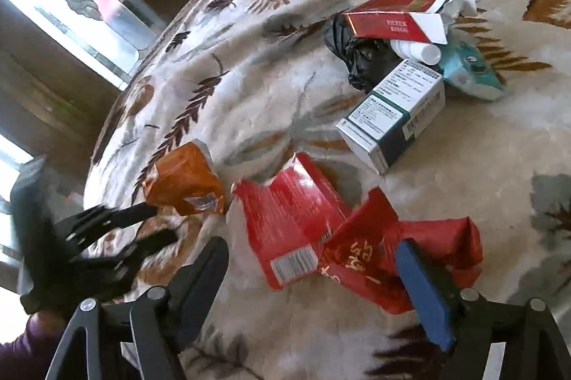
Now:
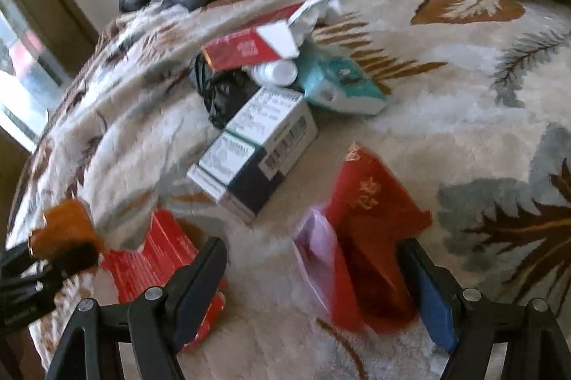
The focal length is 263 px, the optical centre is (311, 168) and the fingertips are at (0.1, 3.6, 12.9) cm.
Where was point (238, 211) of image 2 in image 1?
[379, 162]
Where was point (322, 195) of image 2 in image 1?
[446, 161]
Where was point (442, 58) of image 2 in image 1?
[548, 60]
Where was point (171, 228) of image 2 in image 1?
[312, 169]
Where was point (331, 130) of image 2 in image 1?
[456, 106]
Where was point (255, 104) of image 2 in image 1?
[399, 74]
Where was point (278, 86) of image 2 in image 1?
[421, 63]
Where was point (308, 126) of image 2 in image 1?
[440, 100]
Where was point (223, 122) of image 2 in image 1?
[363, 83]
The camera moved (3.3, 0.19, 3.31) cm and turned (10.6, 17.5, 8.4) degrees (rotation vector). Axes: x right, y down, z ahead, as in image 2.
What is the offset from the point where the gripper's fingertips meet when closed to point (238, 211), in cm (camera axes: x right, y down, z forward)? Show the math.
Match in image 1: (379, 162)
Lens distortion: too large to triangulate
Depth by eye ≈ 13.7 cm
Right of the camera ≈ -4.0 cm
Down from the camera ≈ 2.3 cm
From the fingertips = (right, down, depth) - fingertips = (-4.0, 2.3, 13.7) - (0.1, 3.6, 12.9) = (-4.1, -1.3, 0.8) cm
Is that point where the fingertips would close? maybe
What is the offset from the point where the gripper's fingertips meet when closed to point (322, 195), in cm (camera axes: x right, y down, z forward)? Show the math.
Match in image 1: (446, 161)
Lens distortion: too large to triangulate
Depth by eye ≈ 14.5 cm
Right of the camera = (x - centre x) * depth / focal length = (322 - 311) * 14.5 / 263 = 0.6 cm
Down from the camera = (y - centre y) * depth / focal length = (195 - 168) * 14.5 / 263 = 1.5 cm
From the fingertips = (right, down, depth) - fingertips = (0.6, 1.5, 14.5) - (0.1, 3.6, 12.9) = (0.5, -2.1, 1.6) cm
Is that point where the fingertips would close? no
